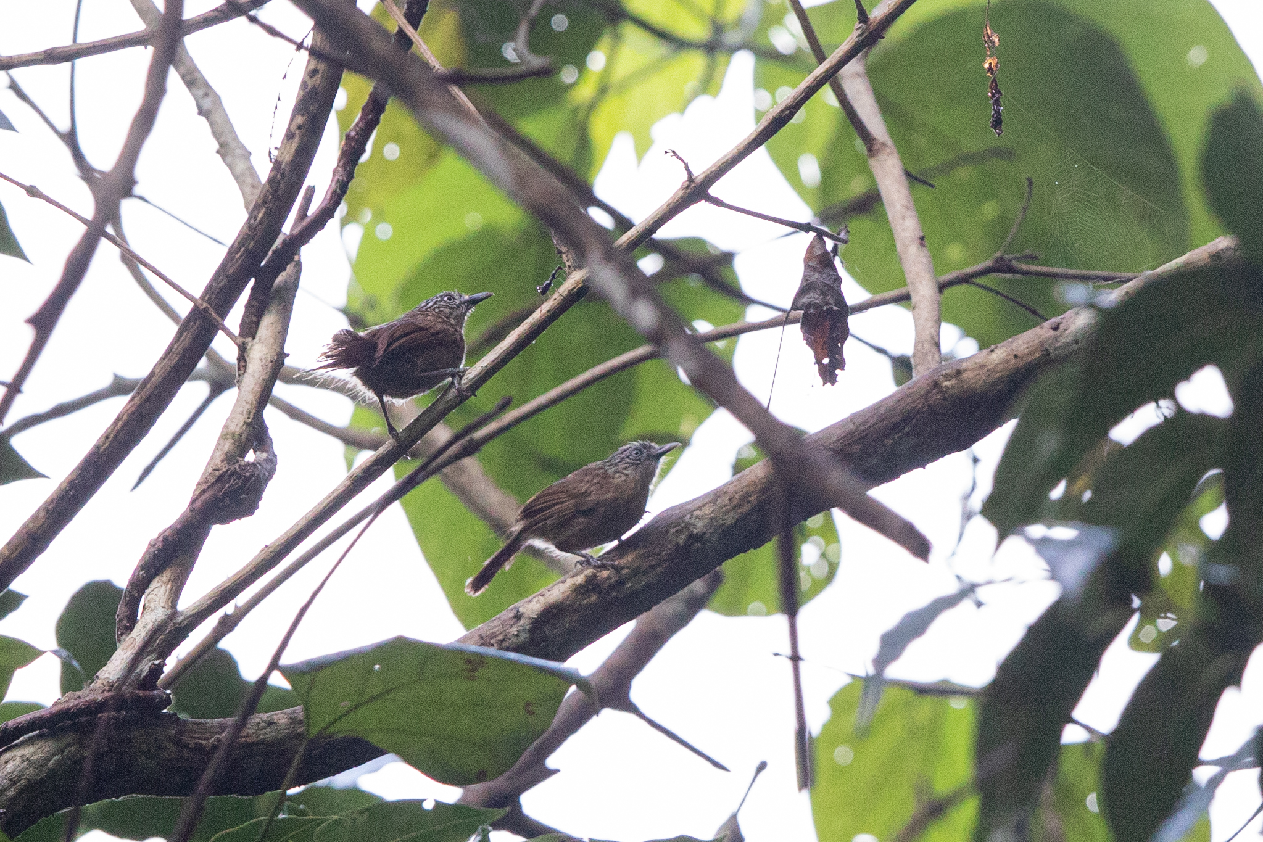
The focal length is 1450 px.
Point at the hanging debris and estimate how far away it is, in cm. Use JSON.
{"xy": [822, 309], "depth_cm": 62.5}
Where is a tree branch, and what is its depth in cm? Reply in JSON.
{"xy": [604, 686], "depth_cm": 66.8}
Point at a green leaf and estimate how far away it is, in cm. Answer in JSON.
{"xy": [435, 703], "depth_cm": 50.6}
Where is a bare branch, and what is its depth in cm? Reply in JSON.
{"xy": [899, 220], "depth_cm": 68.4}
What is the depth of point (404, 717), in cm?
51.3
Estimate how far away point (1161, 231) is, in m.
0.652
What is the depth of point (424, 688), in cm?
50.2
